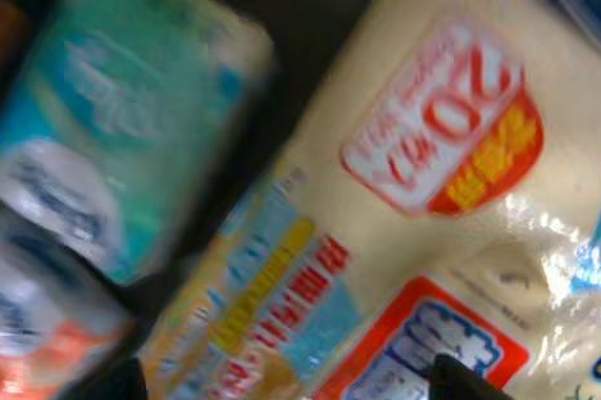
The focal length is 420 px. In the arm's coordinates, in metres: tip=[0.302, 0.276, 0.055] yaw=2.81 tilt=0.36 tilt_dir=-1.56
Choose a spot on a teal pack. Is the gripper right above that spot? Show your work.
Teal pack: at (140, 81)
Going straight down, the gripper lands at: (287, 378)
Error right in the image: about -0.037 m
Error up in the image: about 0.067 m
Image right, in the arm's axes = (cos(yaw), sin(yaw)) = (cos(2.81), sin(2.81)) = (-0.946, 0.326)
Image up, in the arm's axes = (-sin(yaw), cos(yaw)) = (-0.326, -0.946)
Move = error right * image right + error up * image up = -0.037 * (-0.946, 0.326) + 0.067 * (-0.326, -0.946) = (0.013, -0.075) m
New position = tip + move = (0.302, 0.276) + (0.013, -0.075) = (0.315, 0.201) m
Distance to move = sqrt(0.013^2 + (-0.075)^2) = 0.076 m
Lined up (within 0.02 m)? 0.076 >= 0.02, so no
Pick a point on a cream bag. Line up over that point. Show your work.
Cream bag: at (464, 225)
Going straight down, the gripper lands at: (287, 378)
Error right in the image: about 0.038 m
Error up in the image: about 0.035 m
Image right, in the arm's axes = (cos(yaw), sin(yaw)) = (cos(2.81), sin(2.81)) = (-0.946, 0.326)
Image up, in the arm's axes = (-sin(yaw), cos(yaw)) = (-0.326, -0.946)
Move = error right * image right + error up * image up = 0.038 * (-0.946, 0.326) + 0.035 * (-0.326, -0.946) = (-0.047, -0.021) m
New position = tip + move = (0.302, 0.276) + (-0.047, -0.021) = (0.255, 0.255) m
Distance to move = sqrt((-0.047)^2 + (-0.021)^2) = 0.051 m
Lined up already (within 0.02 m)? 0.051 >= 0.02, so no
